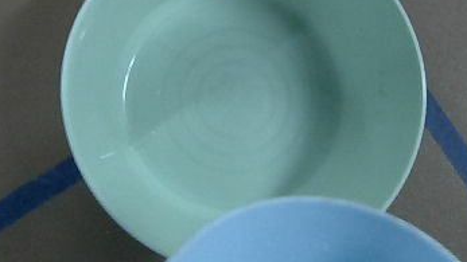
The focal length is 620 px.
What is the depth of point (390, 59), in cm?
21.9
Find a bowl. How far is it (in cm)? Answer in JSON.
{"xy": [241, 70], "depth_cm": 24.1}
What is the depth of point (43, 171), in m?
0.233
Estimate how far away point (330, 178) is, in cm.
22.8
